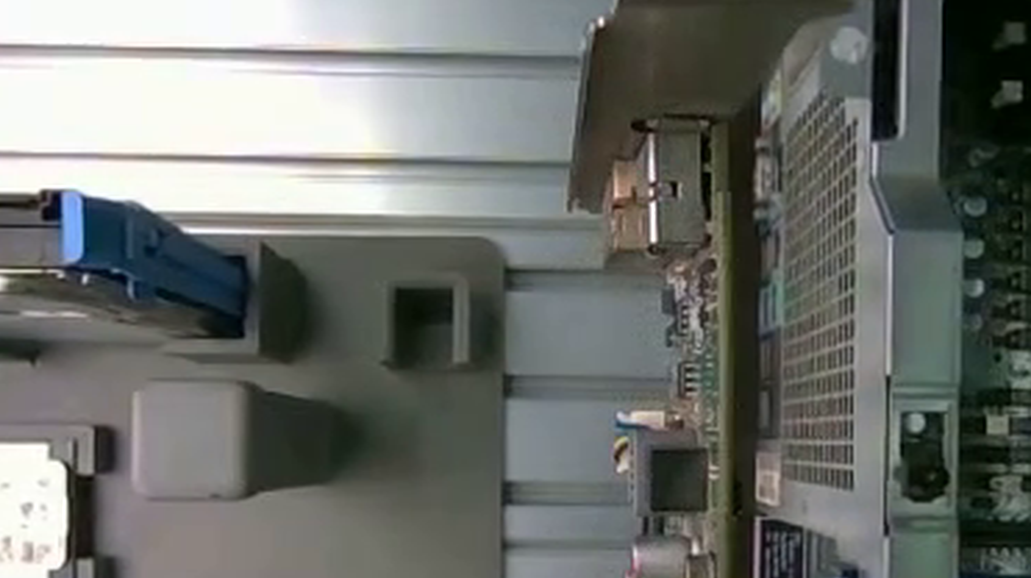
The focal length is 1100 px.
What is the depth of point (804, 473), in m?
0.32
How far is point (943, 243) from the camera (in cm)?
24.0
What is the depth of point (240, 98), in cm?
40.5
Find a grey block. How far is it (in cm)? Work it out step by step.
Pixel: (207, 437)
Opposite edges: (236, 382), (236, 498)
Size in the image = 498 - 382 = 116 px
Actual size ~ 2.8 cm
Distance from the camera = focal length * actual size / size in the image = 1100 * 2.8 / 116 = 26.6 cm
